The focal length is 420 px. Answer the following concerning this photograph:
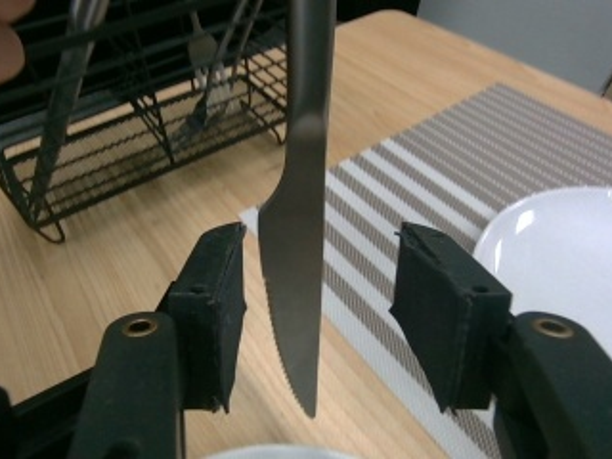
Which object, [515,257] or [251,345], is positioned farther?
[515,257]

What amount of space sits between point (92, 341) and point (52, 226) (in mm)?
106

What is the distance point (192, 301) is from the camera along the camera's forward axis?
7.1cm

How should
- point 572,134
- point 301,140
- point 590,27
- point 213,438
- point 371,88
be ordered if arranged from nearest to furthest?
point 301,140, point 213,438, point 572,134, point 371,88, point 590,27

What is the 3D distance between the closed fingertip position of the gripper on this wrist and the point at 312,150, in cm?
3.0

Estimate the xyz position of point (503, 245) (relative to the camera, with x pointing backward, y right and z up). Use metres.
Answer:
(-0.266, 0.124, -0.010)

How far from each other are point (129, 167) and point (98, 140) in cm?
5.2

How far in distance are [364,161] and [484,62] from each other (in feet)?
0.707

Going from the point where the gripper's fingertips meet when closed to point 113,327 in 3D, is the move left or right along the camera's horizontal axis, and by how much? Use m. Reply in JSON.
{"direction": "left", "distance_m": 0.034}

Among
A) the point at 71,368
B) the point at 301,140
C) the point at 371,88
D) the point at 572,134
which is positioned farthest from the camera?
the point at 371,88

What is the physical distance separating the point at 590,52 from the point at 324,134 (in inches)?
61.34

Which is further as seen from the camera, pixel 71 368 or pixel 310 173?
pixel 71 368

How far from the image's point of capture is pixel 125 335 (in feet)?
0.211

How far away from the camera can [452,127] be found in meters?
0.369

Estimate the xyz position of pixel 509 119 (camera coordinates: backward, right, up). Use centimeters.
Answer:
(-37.6, 18.0, 9.7)

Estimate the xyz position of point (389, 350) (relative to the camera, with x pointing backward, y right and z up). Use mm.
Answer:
(-231, 46, -67)

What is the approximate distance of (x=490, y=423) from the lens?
207mm

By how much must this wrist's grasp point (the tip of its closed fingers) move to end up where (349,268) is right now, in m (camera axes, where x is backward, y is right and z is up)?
(-0.154, 0.024, -0.017)

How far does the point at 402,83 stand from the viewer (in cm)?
41.7

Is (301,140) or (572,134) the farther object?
(572,134)

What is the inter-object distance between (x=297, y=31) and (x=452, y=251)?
0.064 meters

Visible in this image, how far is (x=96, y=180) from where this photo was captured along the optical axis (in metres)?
0.317

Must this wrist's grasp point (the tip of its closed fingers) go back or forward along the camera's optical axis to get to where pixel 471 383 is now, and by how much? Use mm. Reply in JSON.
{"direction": "back", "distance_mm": 35}

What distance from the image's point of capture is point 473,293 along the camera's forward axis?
0.073m

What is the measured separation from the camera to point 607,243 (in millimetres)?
276

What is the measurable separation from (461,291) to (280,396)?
16.4 cm

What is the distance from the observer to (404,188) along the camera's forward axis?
0.316 m
